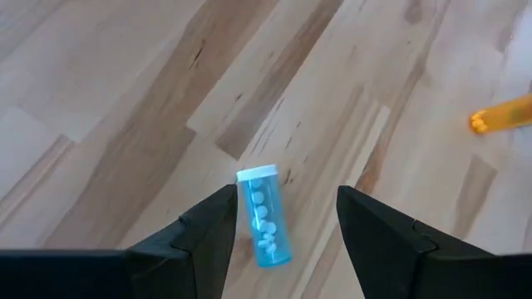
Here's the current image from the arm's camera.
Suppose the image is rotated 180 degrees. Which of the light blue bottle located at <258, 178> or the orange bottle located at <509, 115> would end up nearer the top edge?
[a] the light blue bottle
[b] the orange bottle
[a] the light blue bottle
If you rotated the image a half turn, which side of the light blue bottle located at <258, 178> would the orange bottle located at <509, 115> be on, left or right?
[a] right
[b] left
[b] left
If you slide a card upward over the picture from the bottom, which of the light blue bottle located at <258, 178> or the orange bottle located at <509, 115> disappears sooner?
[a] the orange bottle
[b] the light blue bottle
[b] the light blue bottle
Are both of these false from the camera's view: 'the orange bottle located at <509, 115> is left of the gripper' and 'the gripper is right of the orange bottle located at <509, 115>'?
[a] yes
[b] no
[a] yes
